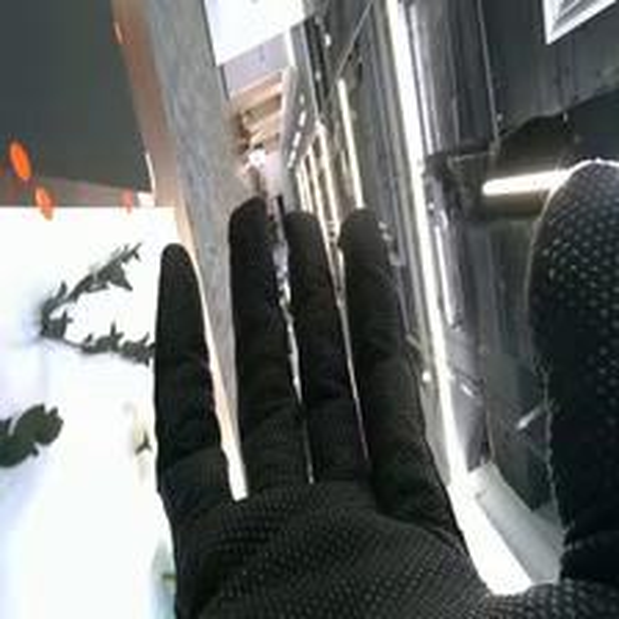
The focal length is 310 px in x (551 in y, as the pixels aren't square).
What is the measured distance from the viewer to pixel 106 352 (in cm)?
23.5

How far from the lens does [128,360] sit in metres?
0.259

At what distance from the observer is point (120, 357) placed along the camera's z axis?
0.817 feet

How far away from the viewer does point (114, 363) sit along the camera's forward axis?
241 millimetres

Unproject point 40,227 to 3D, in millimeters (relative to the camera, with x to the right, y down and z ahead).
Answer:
(-170, -28, 193)

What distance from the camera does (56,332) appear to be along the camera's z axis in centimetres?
19.3

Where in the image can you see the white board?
[70,540]

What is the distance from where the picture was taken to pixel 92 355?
220 millimetres

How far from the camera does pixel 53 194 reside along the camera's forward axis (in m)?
0.207

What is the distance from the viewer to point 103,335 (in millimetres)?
234
